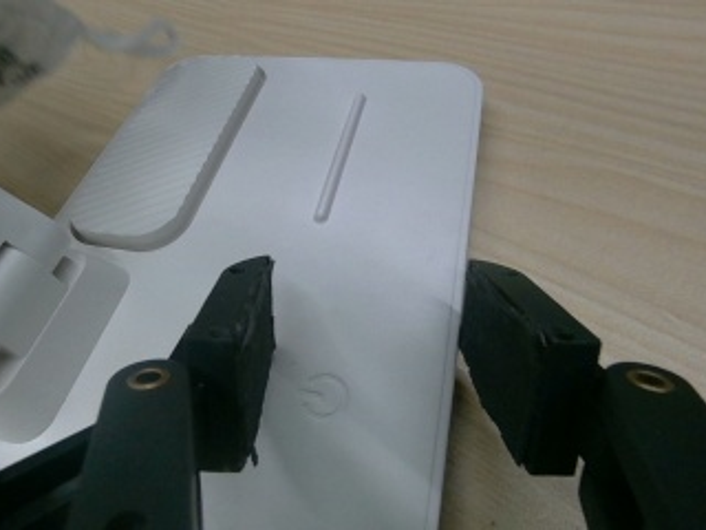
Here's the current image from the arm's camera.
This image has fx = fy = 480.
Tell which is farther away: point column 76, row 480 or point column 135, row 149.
Point column 135, row 149.
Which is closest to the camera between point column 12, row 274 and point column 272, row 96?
Point column 12, row 274.
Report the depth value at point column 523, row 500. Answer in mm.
98 millimeters.
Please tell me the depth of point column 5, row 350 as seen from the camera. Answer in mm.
102 millimeters.
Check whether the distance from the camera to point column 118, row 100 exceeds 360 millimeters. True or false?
False.
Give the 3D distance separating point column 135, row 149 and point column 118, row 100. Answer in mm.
72 millimeters.
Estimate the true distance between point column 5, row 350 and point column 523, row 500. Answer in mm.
115 millimeters.
